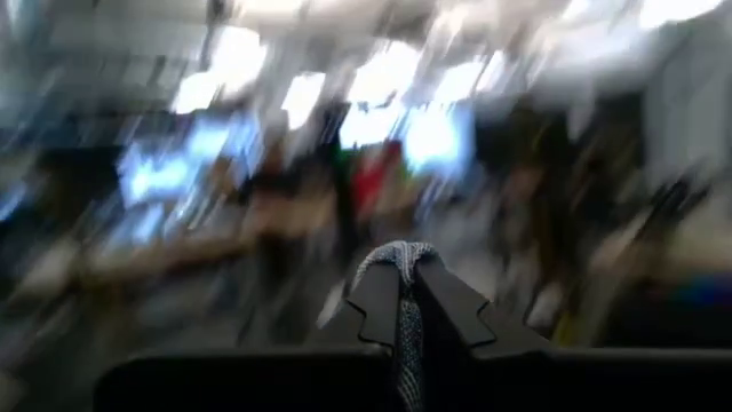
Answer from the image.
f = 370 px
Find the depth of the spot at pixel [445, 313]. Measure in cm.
7.1 cm
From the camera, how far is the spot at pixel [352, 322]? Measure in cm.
6.6 cm
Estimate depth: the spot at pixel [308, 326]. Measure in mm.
2690 mm
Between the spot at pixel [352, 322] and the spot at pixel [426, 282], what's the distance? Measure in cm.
2.5 cm
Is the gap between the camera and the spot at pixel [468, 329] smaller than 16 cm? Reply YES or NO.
YES
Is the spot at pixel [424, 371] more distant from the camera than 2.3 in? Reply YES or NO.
YES
